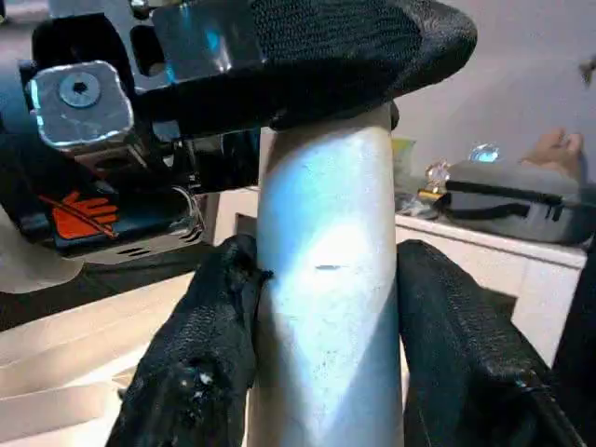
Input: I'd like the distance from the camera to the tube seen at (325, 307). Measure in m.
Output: 0.088
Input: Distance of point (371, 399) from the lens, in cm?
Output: 8.5
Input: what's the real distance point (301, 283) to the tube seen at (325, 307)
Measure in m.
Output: 0.008
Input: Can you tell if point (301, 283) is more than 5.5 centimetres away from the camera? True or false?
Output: true
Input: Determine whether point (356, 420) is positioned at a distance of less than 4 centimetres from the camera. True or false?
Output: false
